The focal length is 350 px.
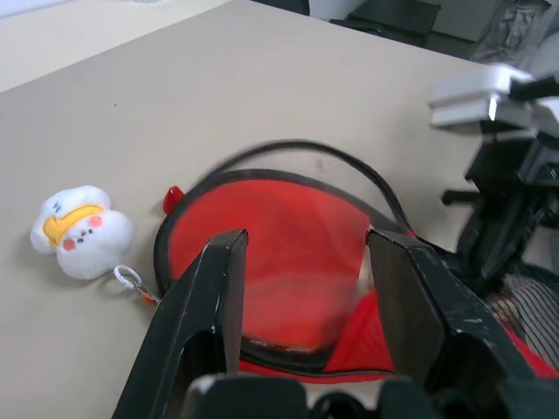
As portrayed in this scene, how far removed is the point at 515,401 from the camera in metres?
0.057

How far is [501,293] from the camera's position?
0.690 ft

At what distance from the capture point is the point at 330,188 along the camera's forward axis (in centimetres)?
29.6

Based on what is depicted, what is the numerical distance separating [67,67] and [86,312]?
1.119ft

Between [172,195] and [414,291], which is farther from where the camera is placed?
[172,195]

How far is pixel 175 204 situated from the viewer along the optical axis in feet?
0.857

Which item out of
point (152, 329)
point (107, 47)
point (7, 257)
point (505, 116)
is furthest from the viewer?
point (107, 47)

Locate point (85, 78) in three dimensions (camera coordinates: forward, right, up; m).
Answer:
(0.400, -0.229, 0.157)

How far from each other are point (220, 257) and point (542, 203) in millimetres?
196

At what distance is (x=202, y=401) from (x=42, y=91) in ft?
1.417

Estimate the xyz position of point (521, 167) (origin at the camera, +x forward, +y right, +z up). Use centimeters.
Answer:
(18.6, 13.2, 2.4)

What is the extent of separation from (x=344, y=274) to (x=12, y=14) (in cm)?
61.0

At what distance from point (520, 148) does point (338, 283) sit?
0.136 m

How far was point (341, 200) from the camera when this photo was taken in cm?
28.4

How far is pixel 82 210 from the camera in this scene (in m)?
0.226

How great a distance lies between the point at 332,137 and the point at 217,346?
0.336 m

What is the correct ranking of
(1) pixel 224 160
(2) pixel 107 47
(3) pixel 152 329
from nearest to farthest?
1. (3) pixel 152 329
2. (1) pixel 224 160
3. (2) pixel 107 47

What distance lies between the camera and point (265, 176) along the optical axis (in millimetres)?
291

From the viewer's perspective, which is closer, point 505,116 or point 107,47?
point 505,116

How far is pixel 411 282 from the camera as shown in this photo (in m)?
0.072

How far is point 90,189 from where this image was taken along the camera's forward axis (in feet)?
0.797

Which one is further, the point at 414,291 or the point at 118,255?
the point at 118,255

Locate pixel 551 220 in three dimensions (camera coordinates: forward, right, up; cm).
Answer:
(19.1, 15.4, -0.5)
